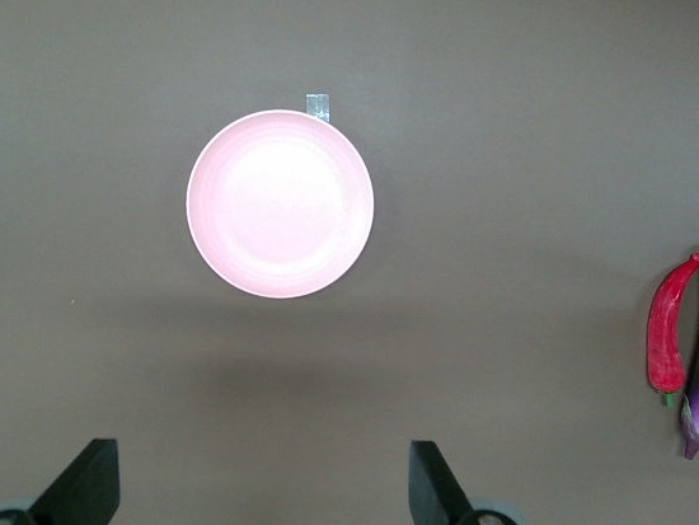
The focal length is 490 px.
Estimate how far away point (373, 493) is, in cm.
59.6
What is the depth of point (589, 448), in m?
0.586
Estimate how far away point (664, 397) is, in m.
0.574
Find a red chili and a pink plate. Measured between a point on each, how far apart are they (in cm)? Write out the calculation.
Red chili: at (666, 370), depth ≈ 54.9 cm
Pink plate: at (280, 186), depth ≈ 53.8 cm
Difference across the image ≈ 48.0 cm
Depth difference = 54.9 − 53.8 = 1.1 cm
Straight-line distance = √(difference across the image² + depth difference²) = √(48.0² + 1.1²) = 48.0 cm
